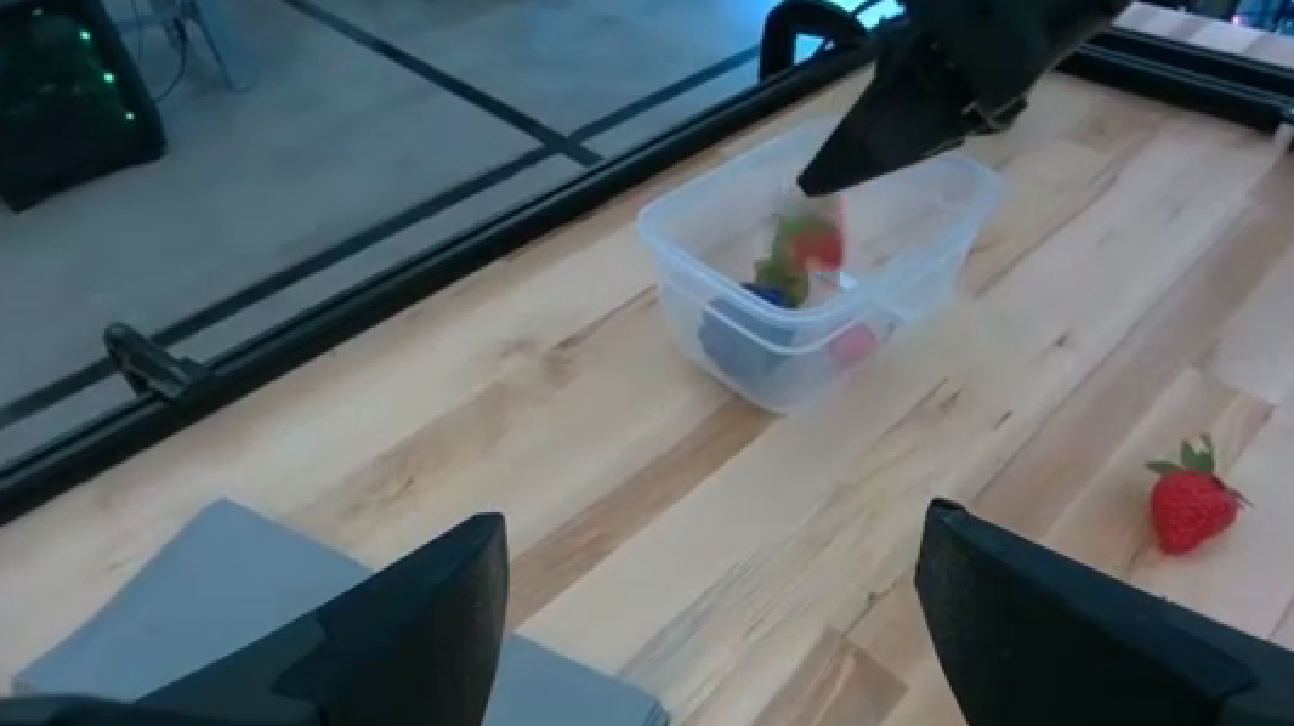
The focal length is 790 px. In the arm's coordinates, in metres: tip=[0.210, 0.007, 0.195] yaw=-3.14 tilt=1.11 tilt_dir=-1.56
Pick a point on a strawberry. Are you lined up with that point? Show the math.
Strawberry: pixel (1195, 506)
Going straight down, the gripper lands: below the image
Offset right in the image: about 0.229 m
Offset up in the image: about 0.140 m
Image right, in the arm's axes = (cos(yaw), sin(yaw)) = (cos(-3.14), sin(-3.14)) = (-1.000, -0.002)
Image up, in the arm's axes = (-sin(yaw), cos(yaw)) = (0.002, -1.000)
Move = offset right * image right + offset up * image up = 0.229 * (-1.000, -0.002) + 0.140 * (0.002, -1.000) = (-0.229, -0.140) m
Goal = tip + move = (0.210, 0.007) + (-0.229, -0.140) = (-0.019, -0.133) m
Distance to move = sqrt((-0.229)^2 + (-0.140)^2) = 0.268 m
Lined up (within 0.02 m)? 0.268 >= 0.02, so no
